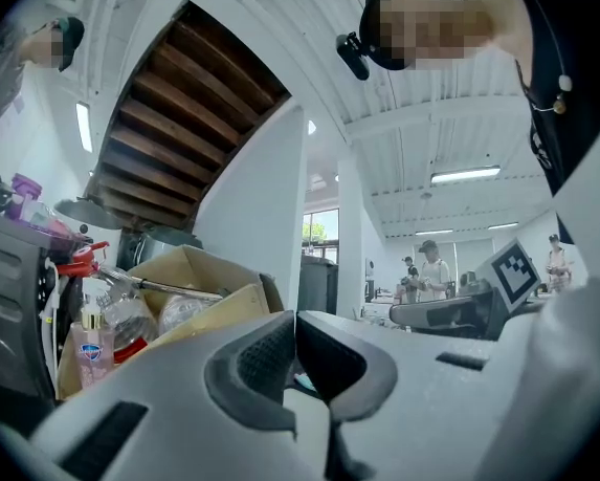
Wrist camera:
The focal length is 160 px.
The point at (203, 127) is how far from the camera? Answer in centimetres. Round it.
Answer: Approx. 113 cm
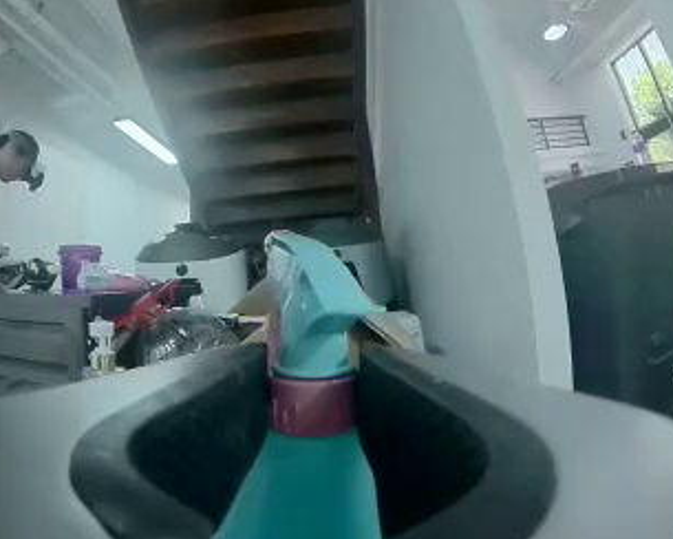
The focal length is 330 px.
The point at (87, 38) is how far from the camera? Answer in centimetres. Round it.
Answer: Approx. 147 cm
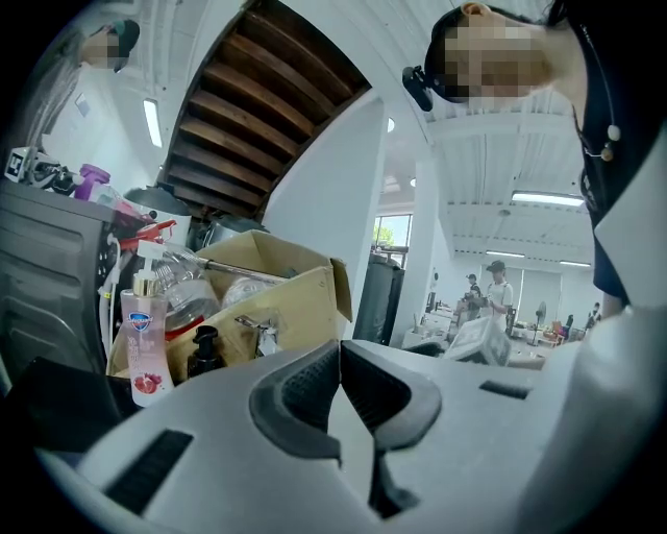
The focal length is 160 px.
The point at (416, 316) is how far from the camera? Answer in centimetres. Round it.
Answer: Approx. 110 cm
